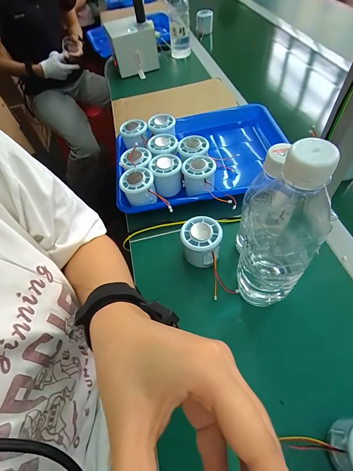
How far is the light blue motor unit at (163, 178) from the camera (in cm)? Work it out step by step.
Opposite edges: (166, 154), (166, 198)
Real size ≈ 7.8 cm
Size in the image = 198 − 154 = 44 px
Focal length ≈ 250 px
Depth = focal length × real size ÷ size in the image = 250 × 7.8 ÷ 44 = 44.3 cm
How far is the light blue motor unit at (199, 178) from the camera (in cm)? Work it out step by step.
Opposite edges: (198, 155), (198, 194)
Real size ≈ 6.8 cm
Size in the image = 194 − 155 = 39 px
Depth = focal length × real size ÷ size in the image = 250 × 6.8 ÷ 39 = 43.6 cm
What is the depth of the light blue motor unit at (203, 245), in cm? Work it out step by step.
Opposite edges: (201, 215), (201, 268)
Real size ≈ 7.7 cm
Size in the image = 268 − 215 = 53 px
Depth = focal length × real size ÷ size in the image = 250 × 7.7 ÷ 53 = 36.3 cm
